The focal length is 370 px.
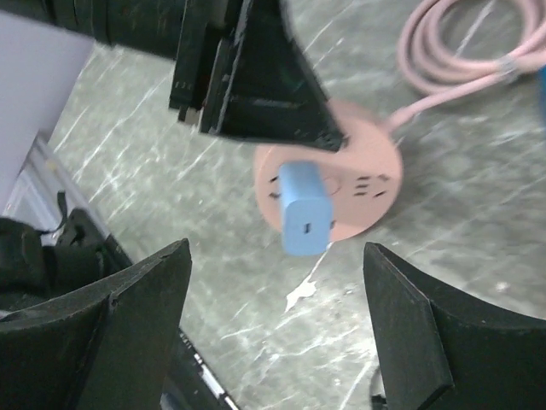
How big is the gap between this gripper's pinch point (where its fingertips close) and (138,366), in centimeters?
6.6

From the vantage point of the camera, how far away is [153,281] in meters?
0.113

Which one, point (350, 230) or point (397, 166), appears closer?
point (397, 166)

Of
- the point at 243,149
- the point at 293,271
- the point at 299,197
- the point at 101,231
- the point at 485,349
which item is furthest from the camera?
the point at 101,231

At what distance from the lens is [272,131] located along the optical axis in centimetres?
21.1

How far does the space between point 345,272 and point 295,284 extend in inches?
1.88

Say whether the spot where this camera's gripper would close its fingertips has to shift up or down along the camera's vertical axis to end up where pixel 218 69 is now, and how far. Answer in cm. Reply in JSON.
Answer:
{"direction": "up", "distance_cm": 8.0}

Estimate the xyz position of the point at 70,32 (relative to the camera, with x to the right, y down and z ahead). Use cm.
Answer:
(-9.5, -8.1, 17.7)

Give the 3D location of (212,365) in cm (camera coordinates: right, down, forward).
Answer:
(-5.8, 15.4, 36.0)

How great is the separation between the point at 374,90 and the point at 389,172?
93 millimetres

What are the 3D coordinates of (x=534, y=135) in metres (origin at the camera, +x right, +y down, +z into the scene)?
(0.172, -0.046, 0.233)

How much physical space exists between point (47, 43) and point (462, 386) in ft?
2.216

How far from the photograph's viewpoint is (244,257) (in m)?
0.356

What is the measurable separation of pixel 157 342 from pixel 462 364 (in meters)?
0.088

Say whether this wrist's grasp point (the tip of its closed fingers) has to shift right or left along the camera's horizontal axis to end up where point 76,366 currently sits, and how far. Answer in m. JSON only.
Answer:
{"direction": "left", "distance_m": 0.041}

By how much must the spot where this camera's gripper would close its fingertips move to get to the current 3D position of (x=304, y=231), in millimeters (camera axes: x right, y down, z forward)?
(16, -3, 62)

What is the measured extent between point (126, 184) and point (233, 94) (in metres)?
0.337

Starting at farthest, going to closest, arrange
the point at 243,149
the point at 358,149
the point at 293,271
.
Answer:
1. the point at 243,149
2. the point at 293,271
3. the point at 358,149

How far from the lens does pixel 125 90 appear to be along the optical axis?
1.669ft

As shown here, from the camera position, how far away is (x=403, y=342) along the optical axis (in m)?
0.093

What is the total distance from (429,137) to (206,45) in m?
0.181

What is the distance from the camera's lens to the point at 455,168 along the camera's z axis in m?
0.258

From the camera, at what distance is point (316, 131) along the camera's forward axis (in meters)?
0.215

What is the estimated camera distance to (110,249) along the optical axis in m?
0.473

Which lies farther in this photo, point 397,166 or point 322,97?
point 397,166

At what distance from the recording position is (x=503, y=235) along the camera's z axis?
0.772 ft

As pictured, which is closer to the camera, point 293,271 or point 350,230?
point 350,230
